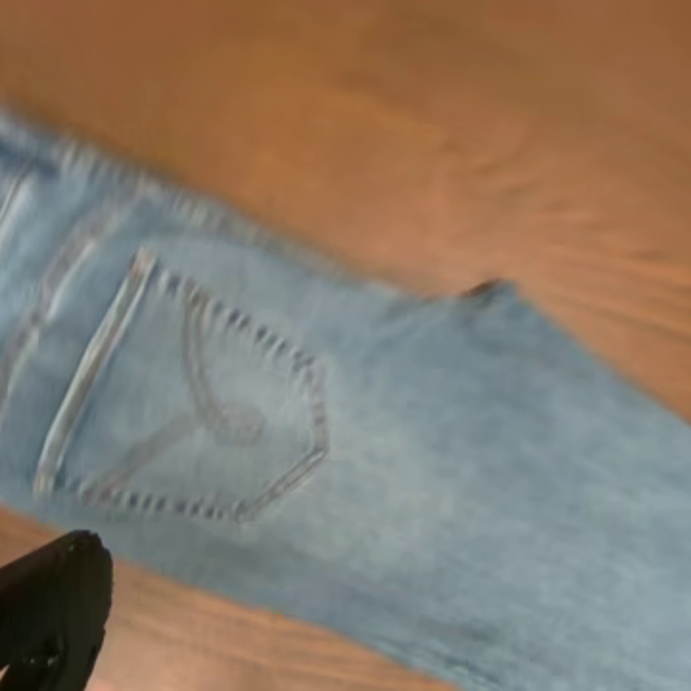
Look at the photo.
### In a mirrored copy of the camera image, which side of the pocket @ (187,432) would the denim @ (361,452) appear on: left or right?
Left

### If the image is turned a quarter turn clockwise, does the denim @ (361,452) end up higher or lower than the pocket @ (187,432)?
Lower

